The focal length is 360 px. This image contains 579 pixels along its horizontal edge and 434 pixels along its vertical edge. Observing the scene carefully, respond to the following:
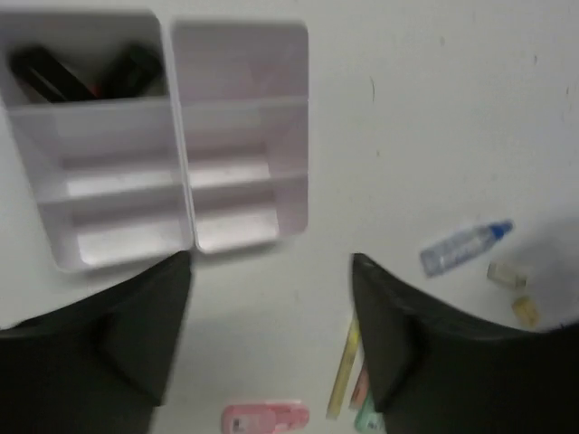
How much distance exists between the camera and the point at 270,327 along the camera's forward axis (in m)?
0.355

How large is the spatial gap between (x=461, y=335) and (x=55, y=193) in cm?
29.6

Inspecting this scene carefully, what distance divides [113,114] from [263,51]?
117 millimetres

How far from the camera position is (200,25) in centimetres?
22.1

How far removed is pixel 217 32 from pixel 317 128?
0.600ft

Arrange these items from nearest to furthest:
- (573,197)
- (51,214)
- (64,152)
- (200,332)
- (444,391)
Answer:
1. (444,391)
2. (51,214)
3. (64,152)
4. (200,332)
5. (573,197)

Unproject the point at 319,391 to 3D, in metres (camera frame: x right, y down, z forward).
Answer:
(0.039, 0.178, 0.365)

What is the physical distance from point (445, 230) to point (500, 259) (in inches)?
3.80

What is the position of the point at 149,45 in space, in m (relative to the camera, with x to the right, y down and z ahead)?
(-0.089, -0.117, 0.236)

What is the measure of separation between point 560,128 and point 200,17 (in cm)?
52.5

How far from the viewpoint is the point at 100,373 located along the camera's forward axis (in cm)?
7.8

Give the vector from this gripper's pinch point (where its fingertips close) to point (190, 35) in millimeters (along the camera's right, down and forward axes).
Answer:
(-53, -134, 74)

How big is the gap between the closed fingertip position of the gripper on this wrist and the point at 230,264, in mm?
205

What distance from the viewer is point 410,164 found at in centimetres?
42.7

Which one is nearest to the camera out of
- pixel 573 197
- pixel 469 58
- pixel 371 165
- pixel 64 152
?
pixel 64 152

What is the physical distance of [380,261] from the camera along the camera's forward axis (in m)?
0.402

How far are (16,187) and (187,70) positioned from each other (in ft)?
0.593

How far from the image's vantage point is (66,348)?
0.215 ft

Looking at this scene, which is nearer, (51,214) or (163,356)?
(163,356)

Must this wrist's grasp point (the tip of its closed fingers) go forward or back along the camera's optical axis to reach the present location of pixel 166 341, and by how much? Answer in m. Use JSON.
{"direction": "back", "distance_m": 0.029}

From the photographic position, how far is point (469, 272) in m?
0.441

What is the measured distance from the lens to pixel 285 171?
0.320 m

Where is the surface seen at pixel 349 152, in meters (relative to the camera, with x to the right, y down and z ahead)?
(0.076, -0.077, 0.402)

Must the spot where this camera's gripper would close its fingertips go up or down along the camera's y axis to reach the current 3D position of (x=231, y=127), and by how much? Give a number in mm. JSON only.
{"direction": "up", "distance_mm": 92}

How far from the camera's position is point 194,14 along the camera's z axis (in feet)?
1.177

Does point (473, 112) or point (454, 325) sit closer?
point (454, 325)

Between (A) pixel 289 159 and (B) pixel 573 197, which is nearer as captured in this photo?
(A) pixel 289 159
